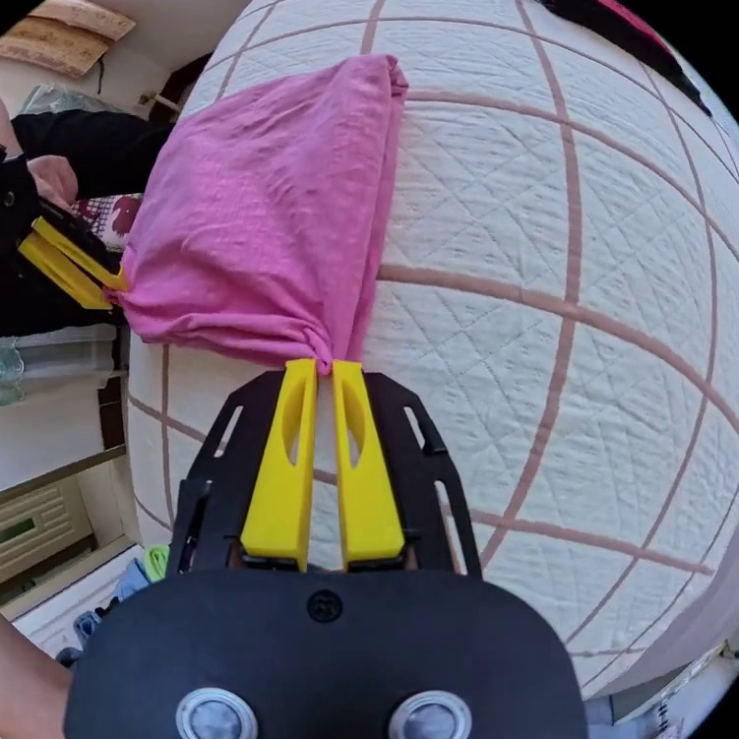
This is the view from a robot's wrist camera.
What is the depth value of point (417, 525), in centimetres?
~6.4cm
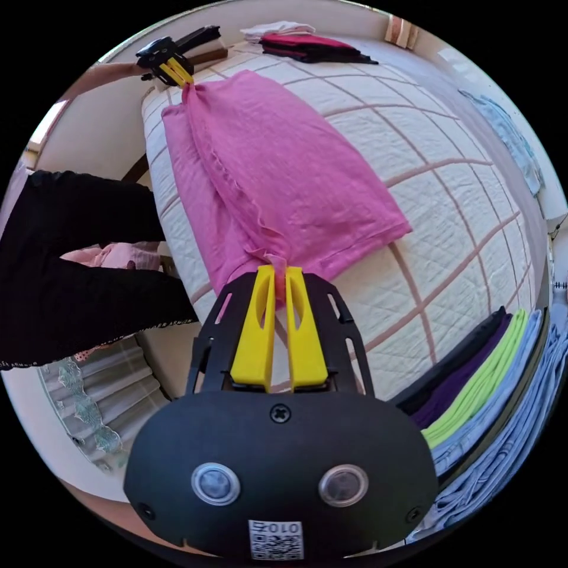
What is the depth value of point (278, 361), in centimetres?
~21.9cm
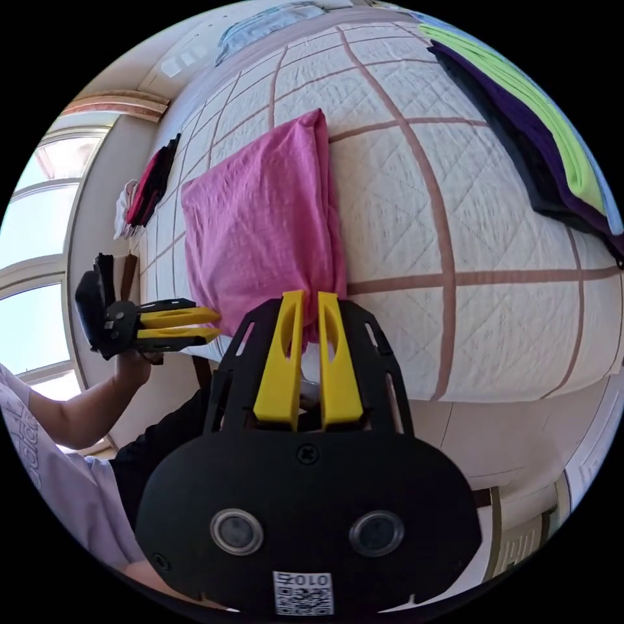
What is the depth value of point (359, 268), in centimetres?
~17.7cm
